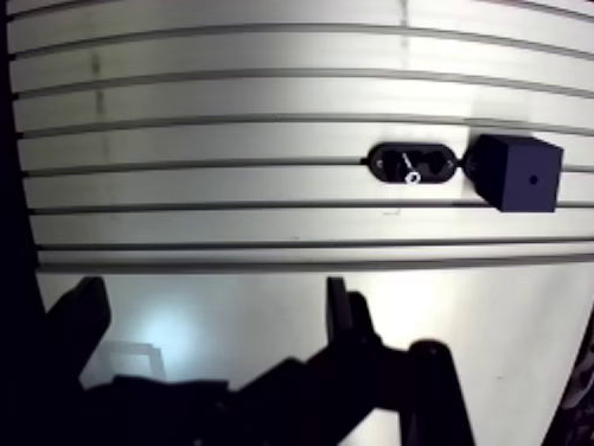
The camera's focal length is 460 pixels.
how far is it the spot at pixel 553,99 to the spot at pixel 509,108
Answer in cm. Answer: around 6.7 cm
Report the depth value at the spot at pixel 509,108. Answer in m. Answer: around 0.488 m
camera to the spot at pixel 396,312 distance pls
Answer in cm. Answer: around 55.5 cm
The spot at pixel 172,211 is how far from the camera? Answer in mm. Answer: around 520 mm
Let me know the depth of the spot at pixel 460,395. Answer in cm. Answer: around 9.9 cm
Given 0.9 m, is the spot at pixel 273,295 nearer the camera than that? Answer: yep
